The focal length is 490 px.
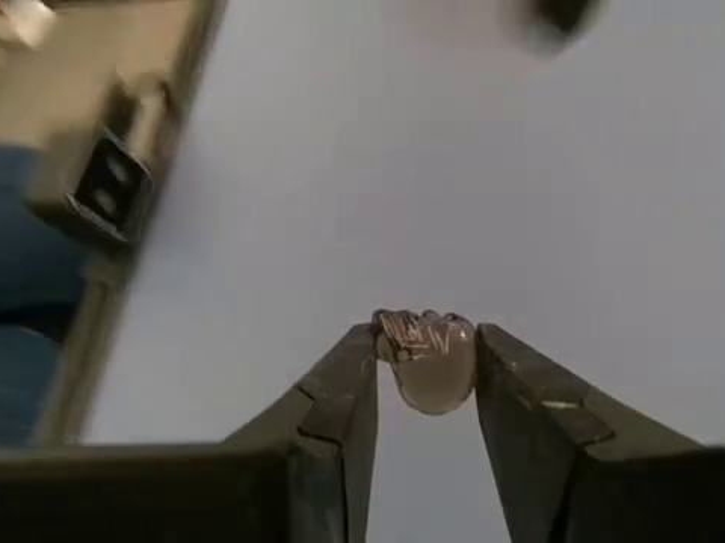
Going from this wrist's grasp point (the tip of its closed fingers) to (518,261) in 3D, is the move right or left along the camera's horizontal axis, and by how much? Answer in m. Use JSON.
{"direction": "right", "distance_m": 0.057}

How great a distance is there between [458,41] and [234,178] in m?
0.150

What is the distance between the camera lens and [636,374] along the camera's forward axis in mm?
191

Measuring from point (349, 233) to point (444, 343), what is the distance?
153 millimetres

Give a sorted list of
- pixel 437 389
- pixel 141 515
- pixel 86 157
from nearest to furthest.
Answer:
pixel 141 515, pixel 437 389, pixel 86 157

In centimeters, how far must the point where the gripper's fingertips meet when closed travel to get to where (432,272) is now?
12.0

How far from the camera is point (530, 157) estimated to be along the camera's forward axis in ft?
0.784

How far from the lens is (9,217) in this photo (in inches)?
18.33

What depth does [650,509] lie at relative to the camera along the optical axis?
1.84 inches

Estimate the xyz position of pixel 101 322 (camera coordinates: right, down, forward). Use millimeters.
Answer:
(-129, 25, 246)

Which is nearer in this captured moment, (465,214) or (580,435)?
(580,435)

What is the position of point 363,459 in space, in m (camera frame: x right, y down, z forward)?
(0.000, 0.030, 0.077)

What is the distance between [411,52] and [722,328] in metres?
0.211

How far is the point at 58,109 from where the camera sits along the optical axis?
1.516 metres

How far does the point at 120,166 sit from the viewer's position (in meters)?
0.241

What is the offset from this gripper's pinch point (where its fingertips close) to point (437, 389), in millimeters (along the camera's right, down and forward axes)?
(1, 5, -14)

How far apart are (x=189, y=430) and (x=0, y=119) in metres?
1.778

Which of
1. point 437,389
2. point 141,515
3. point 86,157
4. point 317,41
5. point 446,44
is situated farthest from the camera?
point 317,41

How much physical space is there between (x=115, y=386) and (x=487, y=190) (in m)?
0.201

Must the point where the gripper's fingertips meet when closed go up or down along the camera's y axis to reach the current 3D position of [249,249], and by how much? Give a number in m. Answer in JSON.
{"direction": "up", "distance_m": 0.029}

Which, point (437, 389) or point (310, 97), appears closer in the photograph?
point (437, 389)

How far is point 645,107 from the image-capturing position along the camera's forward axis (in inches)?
9.34

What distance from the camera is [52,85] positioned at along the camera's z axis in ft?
5.148

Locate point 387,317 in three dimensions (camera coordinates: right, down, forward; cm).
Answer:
(0.5, 0.9, 10.0)

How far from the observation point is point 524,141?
0.799 feet

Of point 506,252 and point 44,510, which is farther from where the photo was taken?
point 506,252

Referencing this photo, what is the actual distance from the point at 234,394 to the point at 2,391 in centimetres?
33.1
